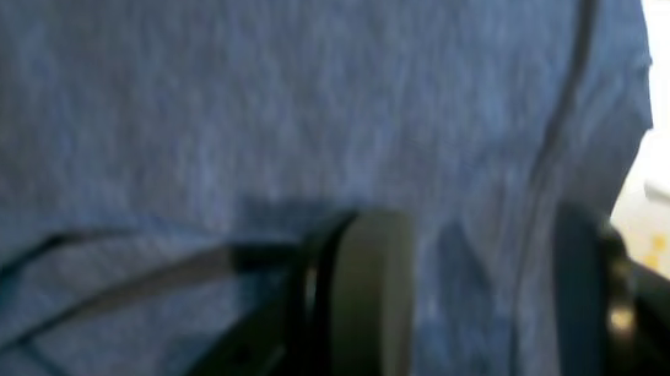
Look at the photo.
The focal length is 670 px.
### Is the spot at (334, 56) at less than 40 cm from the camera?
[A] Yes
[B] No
A

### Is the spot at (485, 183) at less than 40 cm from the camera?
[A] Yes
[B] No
A

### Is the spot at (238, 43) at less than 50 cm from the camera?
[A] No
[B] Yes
B

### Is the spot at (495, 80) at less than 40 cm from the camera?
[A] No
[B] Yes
B

